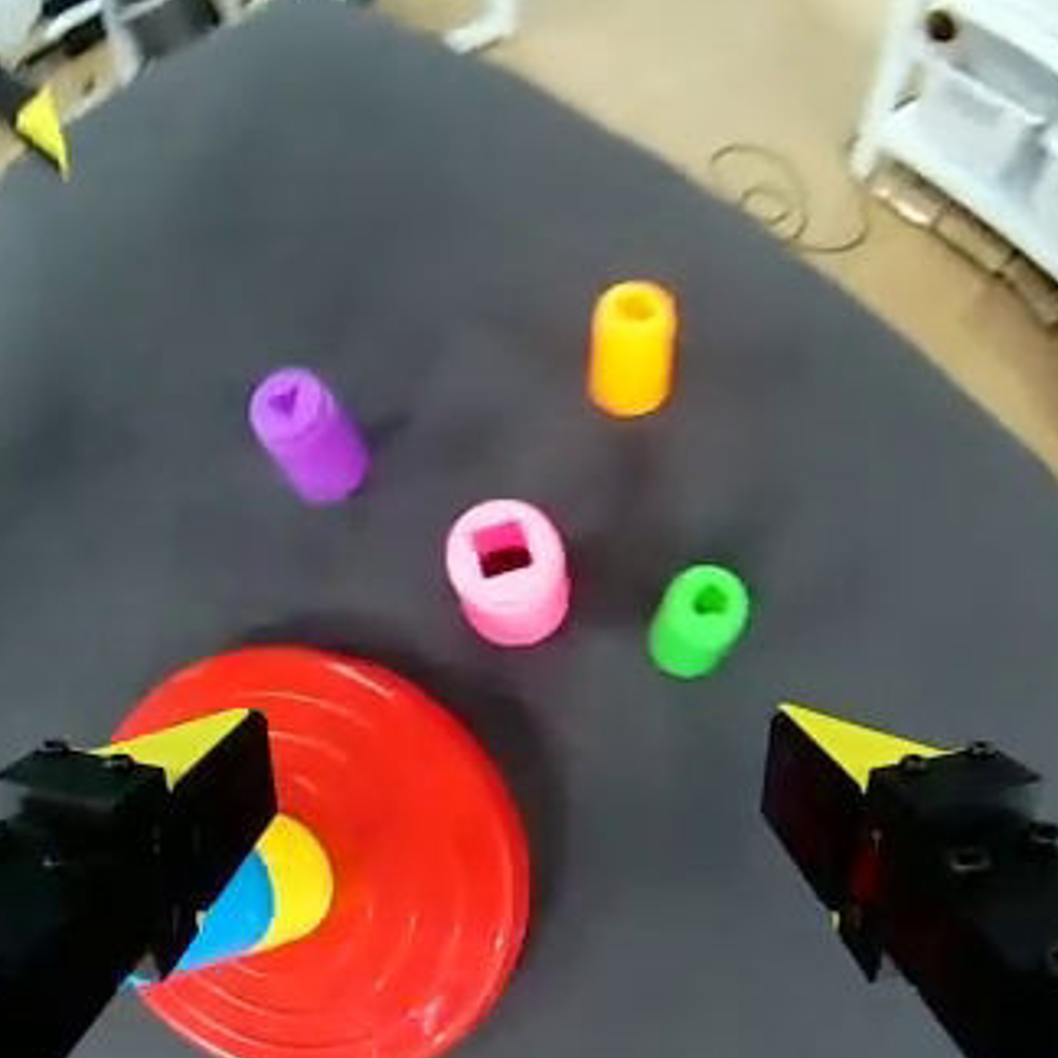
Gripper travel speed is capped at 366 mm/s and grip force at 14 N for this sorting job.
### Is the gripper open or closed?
Open

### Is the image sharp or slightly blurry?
Slightly blurry

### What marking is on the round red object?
Concentric rings

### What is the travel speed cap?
366 mm/s

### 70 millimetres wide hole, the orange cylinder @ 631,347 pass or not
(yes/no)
yes

